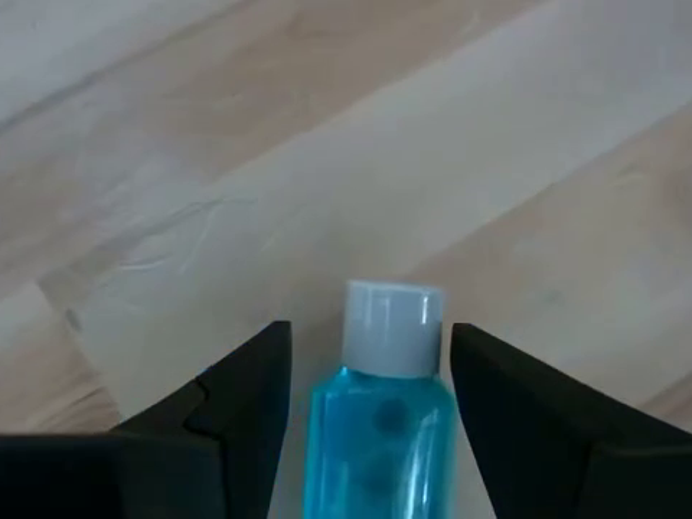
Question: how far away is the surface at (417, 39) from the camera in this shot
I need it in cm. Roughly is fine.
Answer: 12 cm

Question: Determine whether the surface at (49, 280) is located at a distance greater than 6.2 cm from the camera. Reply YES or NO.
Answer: YES

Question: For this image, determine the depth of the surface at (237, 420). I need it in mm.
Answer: 64 mm

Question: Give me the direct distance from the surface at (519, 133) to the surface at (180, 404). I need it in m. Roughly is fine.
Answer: 0.11 m

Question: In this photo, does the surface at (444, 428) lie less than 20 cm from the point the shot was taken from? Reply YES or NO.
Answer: YES

